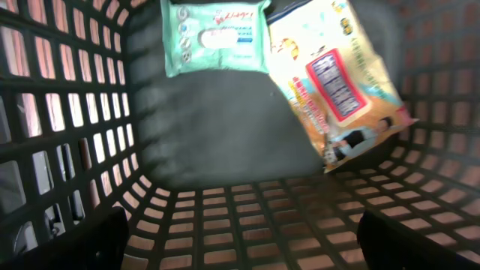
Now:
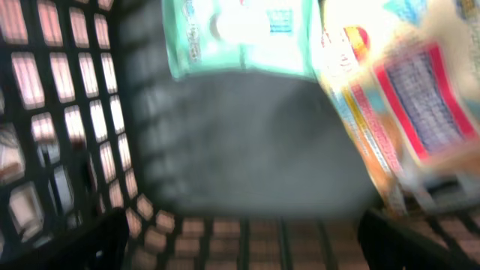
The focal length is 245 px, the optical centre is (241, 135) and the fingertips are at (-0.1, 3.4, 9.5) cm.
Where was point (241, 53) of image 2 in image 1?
[219, 57]
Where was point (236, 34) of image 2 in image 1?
[215, 43]
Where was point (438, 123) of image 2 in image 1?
[346, 98]
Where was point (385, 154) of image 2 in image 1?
[319, 121]
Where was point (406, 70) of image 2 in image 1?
[323, 66]
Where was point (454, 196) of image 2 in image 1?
[362, 145]
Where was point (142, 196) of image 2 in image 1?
[143, 177]
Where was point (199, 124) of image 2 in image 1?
[189, 112]
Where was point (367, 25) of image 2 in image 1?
[295, 37]
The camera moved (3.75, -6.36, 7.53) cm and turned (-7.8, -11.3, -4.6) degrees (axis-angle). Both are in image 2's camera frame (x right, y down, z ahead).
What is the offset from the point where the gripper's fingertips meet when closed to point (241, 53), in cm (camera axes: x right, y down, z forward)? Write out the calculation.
In image 1: (219, 57)
Lens distortion: small
Without the rotation = (219, 57) rotated by (7.8, 11.3, 4.6) degrees = (276, 18)
Disparity in x = 276 − 241 = 35 px
Pixels from centre = 276 − 241 = 35 px
Depth = (focal length × move right − pixels from centre × move ahead) / disparity = (245 × 3.75 − 35 × 7.53) / 35 = (918.75 − 263.55) / 35 = 655.2 / 35 = 18.7 cm
Right of the camera = (x − centre x) × depth / focal length = (241 − 241) × 18.7 / 245 = 0.0 cm
Down from the camera = (y − centre y) × depth / focal length = (53 − 135) × 18.7 / 245 = -6.3 cm
From the fingertips = (right, down, depth) − fingertips = (0.0, -6.3, 18.7) − (-0.1, 3.4, 9.5) = (0.1, -9.7, 9.2) cm
If I closed now, would that point be between the fingertips? no
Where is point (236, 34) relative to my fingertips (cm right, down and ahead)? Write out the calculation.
In image 1: (215, 43)
Lens distortion: small
Without the rotation = (215, 43) rotated by (7.8, 11.3, 4.6) degrees = (273, 2)
Disparity in x = 273 − 236 = 37 px
Pixels from centre = 273 − 241 = 32 px
Depth = (focal length × move right − pixels from centre × move ahead) / disparity = (245 × 3.75 − 32 × 7.53) / 37 = (918.75 − 240.96) / 37 = 677.79 / 37 = 18.3 cm
Right of the camera = (x − centre x) × depth / focal length = (236 − 241) × 18.3 / 245 = -0.4 cm
Down from the camera = (y − centre y) × depth / focal length = (34 − 135) × 18.3 / 245 = -7.5 cm
From the fingertips = (right, down, depth) − fingertips = (-0.4, -7.5, 18.3) − (-0.1, 3.4, 9.5) = (-0.3, -10.9, 8.8) cm
If I closed now, would that point be between the fingertips? no
